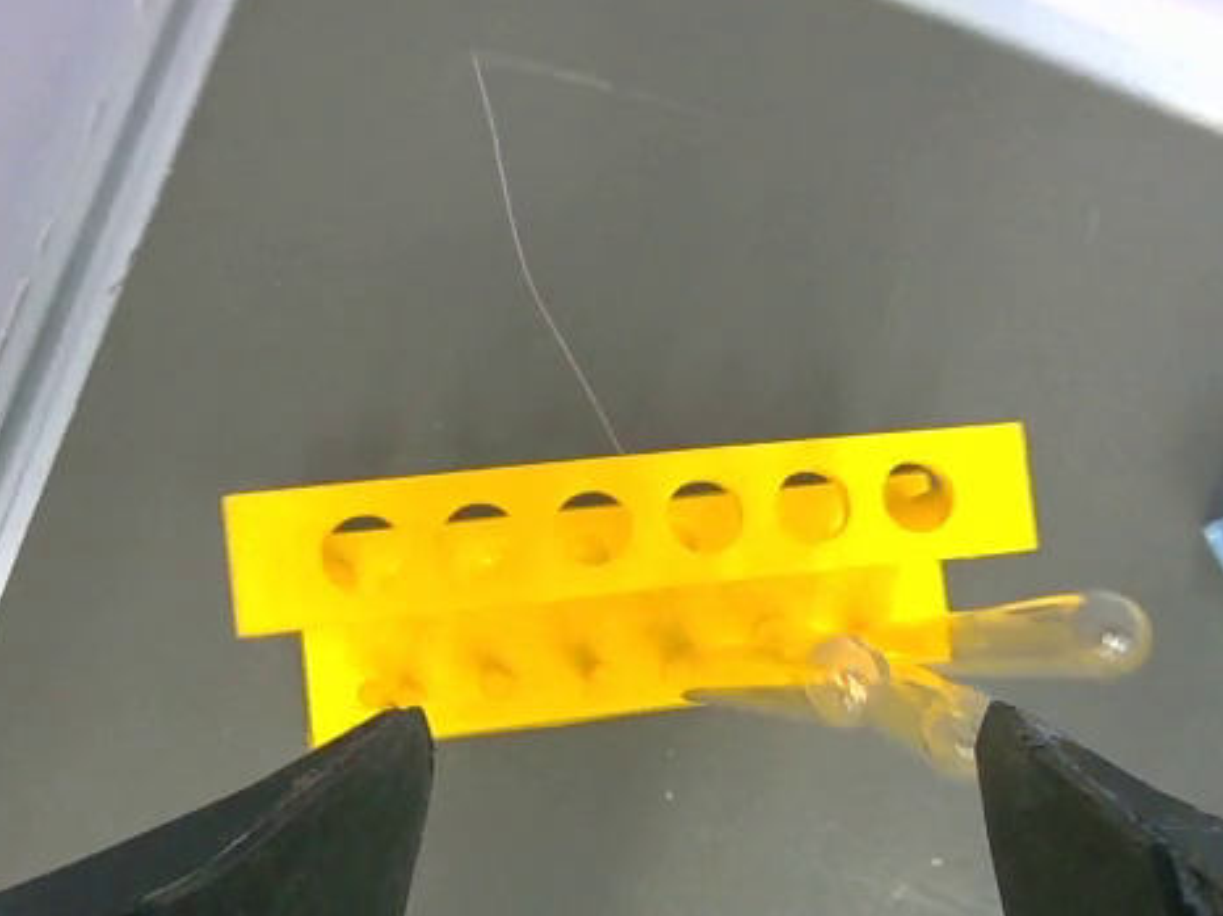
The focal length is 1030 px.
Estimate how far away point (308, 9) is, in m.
0.38
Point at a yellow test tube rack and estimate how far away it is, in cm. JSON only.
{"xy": [549, 594], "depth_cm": 28.7}
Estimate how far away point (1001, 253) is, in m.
0.41
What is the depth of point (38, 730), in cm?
35.0
